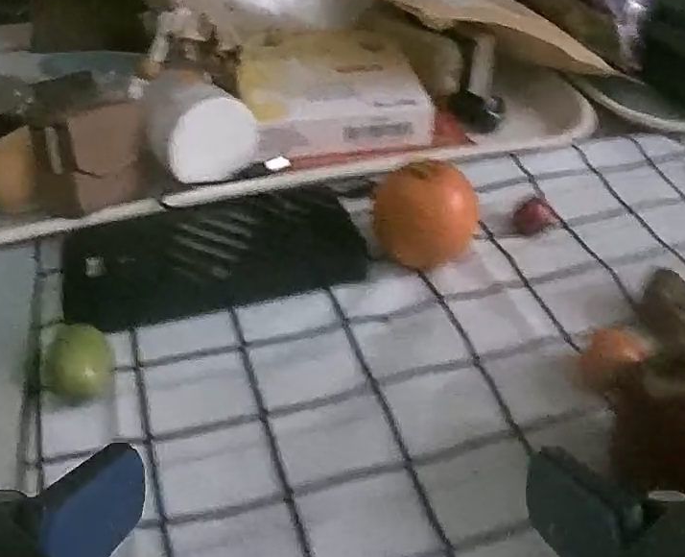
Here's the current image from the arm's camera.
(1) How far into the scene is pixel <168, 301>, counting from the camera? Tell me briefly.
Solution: About 316mm.
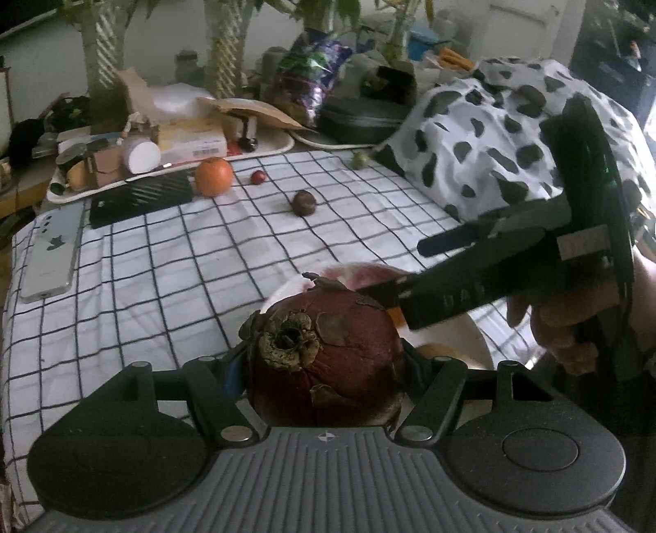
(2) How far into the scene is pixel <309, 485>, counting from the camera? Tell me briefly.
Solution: About 45mm.
